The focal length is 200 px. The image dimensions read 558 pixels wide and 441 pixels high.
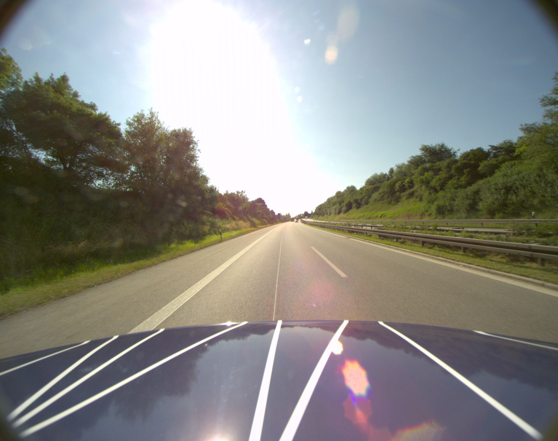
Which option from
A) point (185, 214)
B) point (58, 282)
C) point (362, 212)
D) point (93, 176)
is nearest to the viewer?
point (58, 282)

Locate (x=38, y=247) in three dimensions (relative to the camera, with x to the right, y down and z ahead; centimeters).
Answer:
(-905, 92, 734)

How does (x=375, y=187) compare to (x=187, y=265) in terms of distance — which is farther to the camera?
(x=375, y=187)

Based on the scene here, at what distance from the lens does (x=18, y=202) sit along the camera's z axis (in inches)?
365

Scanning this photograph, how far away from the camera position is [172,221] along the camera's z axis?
680 inches

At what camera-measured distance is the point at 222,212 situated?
36.3 meters

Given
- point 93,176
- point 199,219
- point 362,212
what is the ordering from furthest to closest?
point 362,212 > point 199,219 > point 93,176

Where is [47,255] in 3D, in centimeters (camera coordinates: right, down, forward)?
(-883, 125, 744)

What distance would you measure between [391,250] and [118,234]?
15.0 metres

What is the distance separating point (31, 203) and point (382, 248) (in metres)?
18.0

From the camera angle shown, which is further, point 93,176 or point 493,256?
point 93,176

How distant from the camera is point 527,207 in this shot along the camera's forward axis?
62.8ft

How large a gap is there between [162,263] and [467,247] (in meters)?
10.9

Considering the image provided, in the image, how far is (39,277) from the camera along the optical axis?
21.8 feet

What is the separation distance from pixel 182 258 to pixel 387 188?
58291 millimetres

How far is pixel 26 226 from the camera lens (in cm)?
840

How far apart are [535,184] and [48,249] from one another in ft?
119

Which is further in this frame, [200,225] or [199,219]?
[199,219]

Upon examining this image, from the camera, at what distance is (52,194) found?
1087 centimetres

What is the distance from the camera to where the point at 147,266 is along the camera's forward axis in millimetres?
7738

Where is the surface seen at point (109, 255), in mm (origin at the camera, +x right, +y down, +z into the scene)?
(-8318, 1620, 9542)

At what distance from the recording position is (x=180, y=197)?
24941mm

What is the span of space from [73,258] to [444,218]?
38.1 meters
